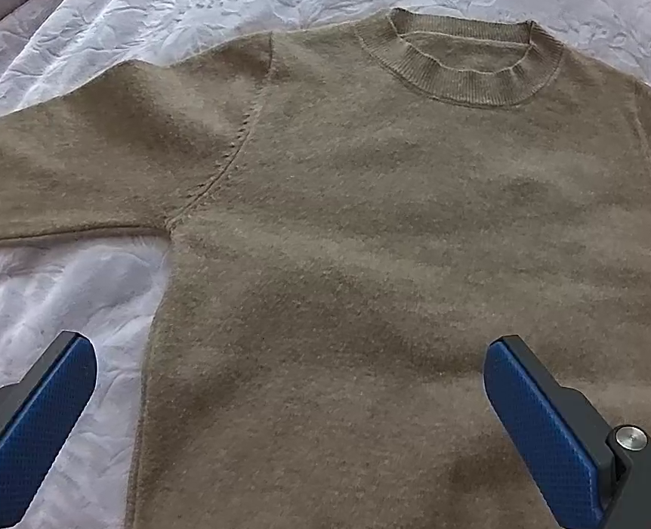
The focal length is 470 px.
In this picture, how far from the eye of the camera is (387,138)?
0.336 metres

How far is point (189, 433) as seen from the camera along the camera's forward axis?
293 millimetres

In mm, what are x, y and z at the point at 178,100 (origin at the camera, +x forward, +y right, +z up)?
(349, -119, 132)

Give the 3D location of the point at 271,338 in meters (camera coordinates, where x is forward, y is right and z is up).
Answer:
(0.303, -0.035, -0.049)

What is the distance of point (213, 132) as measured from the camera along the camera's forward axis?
1.128 ft

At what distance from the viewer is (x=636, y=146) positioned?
327 millimetres

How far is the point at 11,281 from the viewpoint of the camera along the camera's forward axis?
32.3cm

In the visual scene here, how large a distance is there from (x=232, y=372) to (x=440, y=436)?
5.59 inches

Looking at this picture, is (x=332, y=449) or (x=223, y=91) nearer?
(x=332, y=449)

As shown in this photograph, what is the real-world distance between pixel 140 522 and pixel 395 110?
35.9 cm

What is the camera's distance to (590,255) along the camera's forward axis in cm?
30.6

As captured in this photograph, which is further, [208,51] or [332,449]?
[208,51]

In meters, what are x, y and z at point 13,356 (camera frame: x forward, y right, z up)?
(0.308, -0.244, -0.082)

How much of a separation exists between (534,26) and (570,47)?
39 mm

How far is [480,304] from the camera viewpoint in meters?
0.298

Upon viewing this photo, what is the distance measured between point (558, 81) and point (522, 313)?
0.660ft

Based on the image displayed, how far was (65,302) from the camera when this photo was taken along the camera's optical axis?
32.0cm

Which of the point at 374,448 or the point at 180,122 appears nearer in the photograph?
the point at 374,448

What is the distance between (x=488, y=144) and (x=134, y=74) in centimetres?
29.6

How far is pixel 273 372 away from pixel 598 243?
0.253 m

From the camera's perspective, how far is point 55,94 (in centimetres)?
35.9
